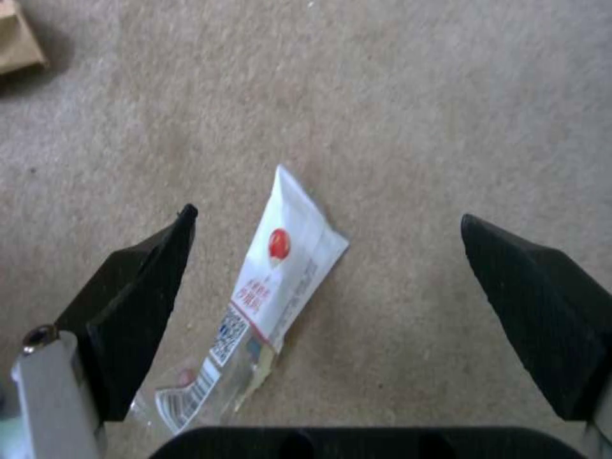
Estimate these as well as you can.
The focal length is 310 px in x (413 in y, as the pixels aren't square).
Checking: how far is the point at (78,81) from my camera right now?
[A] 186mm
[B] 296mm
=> [B] 296mm
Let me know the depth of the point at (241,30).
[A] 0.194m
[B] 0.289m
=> [B] 0.289m
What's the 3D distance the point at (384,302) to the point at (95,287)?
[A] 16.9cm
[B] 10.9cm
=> [A] 16.9cm
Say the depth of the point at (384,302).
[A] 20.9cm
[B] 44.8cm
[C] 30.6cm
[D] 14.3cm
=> [A] 20.9cm
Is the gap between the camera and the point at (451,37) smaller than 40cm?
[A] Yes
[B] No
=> [A] Yes
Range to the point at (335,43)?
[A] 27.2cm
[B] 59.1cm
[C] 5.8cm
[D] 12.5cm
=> [A] 27.2cm
